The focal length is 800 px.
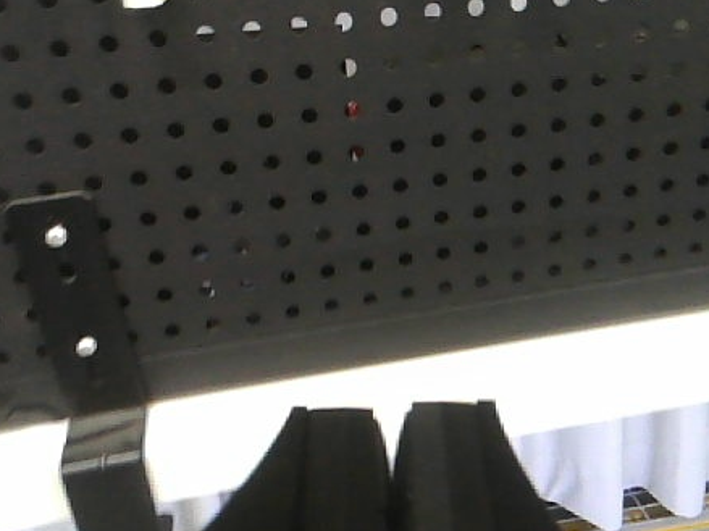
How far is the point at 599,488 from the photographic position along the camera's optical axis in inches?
50.10

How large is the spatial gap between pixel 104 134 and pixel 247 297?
0.084m

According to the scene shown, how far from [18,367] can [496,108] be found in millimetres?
212

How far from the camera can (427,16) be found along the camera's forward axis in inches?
11.50

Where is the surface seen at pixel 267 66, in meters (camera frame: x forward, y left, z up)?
(0.287, 0.031, 0.072)

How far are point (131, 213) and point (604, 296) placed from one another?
0.202 m

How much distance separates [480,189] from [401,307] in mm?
60

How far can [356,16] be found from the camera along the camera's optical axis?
287 mm

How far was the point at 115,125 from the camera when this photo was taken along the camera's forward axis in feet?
0.938

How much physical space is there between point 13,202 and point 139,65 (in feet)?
0.222

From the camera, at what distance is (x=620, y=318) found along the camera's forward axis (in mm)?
355

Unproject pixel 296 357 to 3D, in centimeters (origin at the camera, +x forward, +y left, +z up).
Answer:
(33.9, 2.4, -3.9)

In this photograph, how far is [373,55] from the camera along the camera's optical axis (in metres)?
0.295

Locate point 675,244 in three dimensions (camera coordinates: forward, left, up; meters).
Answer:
(0.345, -0.142, 0.009)

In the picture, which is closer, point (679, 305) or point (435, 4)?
point (435, 4)

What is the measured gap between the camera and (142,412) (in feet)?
1.072

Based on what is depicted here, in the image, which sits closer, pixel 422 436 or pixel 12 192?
pixel 422 436

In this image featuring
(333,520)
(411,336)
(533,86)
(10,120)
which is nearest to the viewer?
(333,520)

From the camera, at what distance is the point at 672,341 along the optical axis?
0.346m

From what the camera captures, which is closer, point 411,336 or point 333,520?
point 333,520

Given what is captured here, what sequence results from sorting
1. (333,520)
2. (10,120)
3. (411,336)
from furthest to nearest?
(411,336), (10,120), (333,520)

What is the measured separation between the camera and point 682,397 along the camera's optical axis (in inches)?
13.46

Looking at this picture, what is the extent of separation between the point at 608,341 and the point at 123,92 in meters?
0.225
